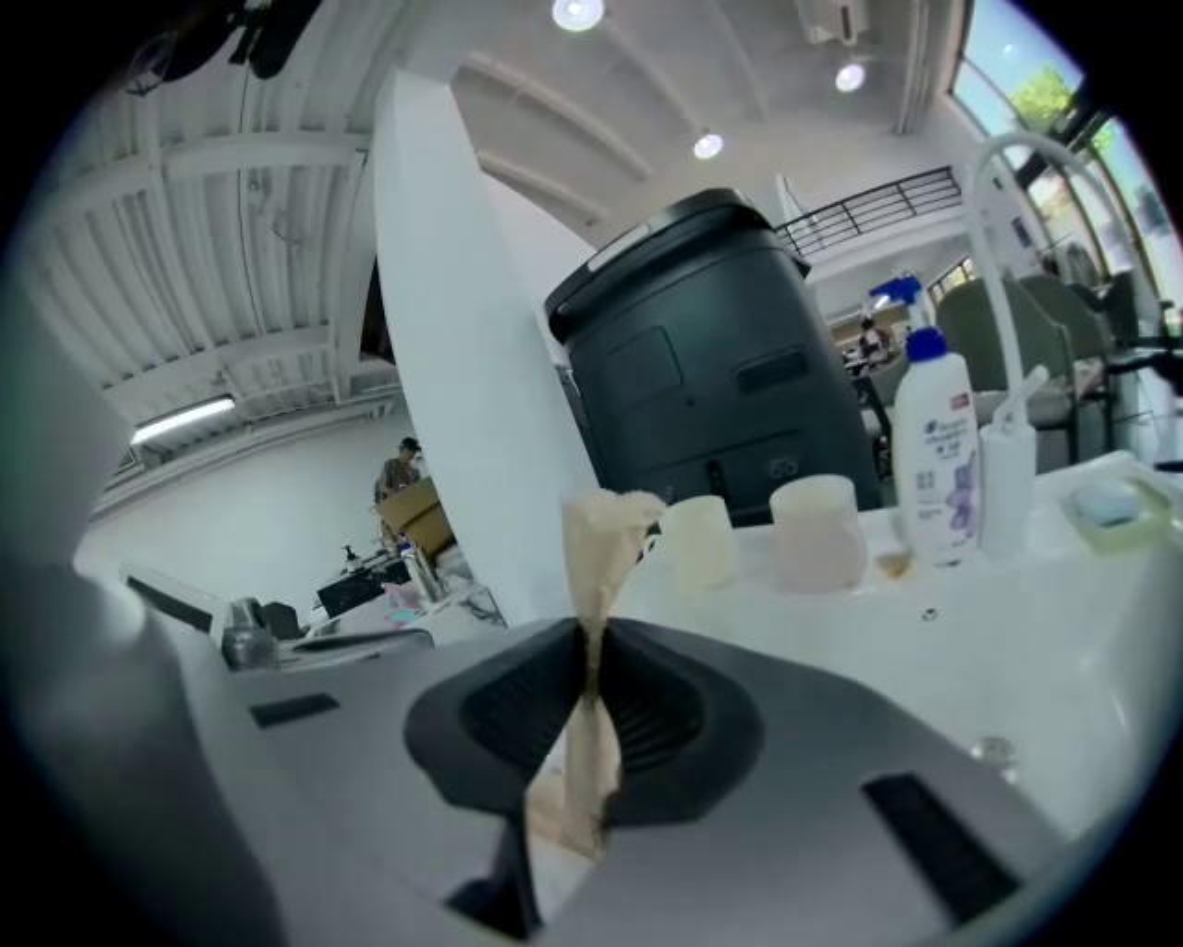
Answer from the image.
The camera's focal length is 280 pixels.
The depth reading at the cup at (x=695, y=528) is 30.2 centimeters.
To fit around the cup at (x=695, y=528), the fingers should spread 8.6 centimeters.
